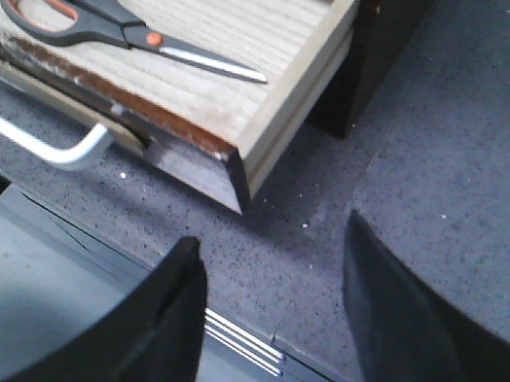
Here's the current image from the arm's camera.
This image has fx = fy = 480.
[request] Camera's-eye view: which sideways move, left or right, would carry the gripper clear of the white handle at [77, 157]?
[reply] Right
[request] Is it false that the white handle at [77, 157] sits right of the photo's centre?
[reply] Yes
